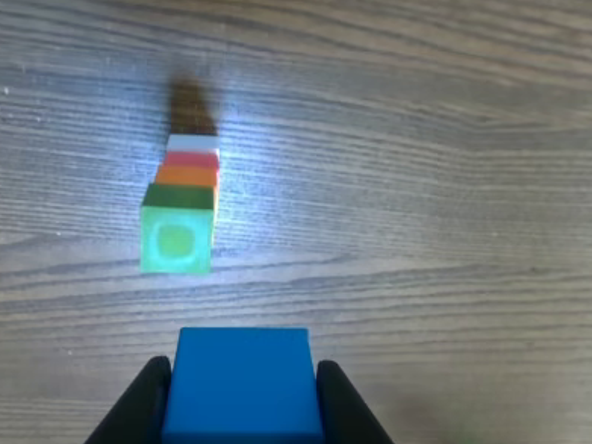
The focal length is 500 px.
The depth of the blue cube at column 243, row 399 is 8.3 cm.
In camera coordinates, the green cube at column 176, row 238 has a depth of 17.6 cm.
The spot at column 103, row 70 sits 24.2 cm from the camera.
